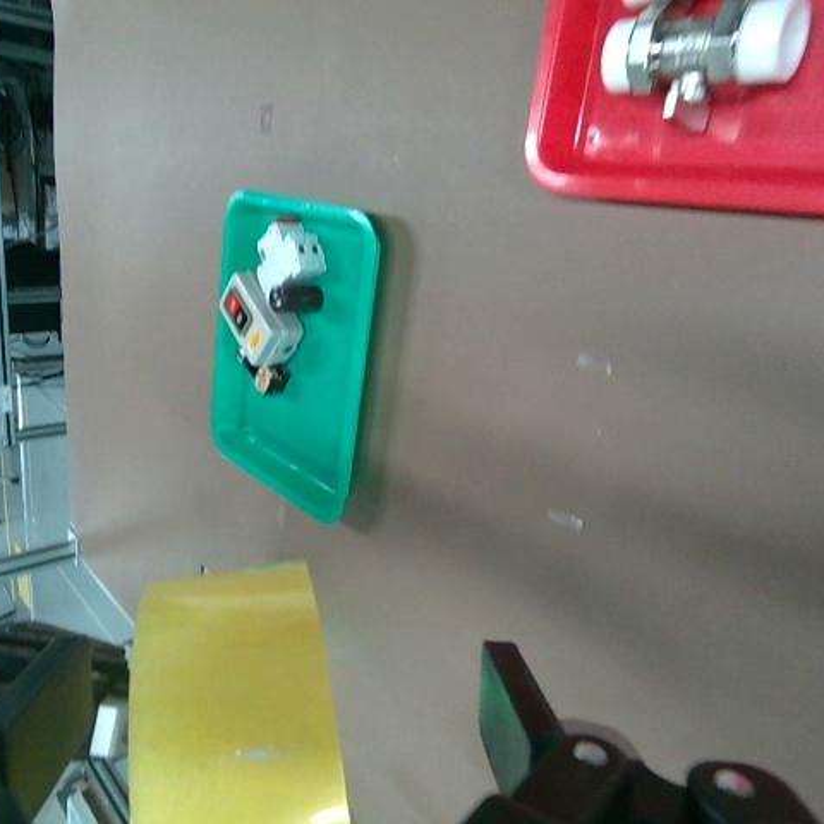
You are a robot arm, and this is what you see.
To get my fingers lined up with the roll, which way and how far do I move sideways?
0.6 in left.

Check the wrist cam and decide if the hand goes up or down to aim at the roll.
Down.

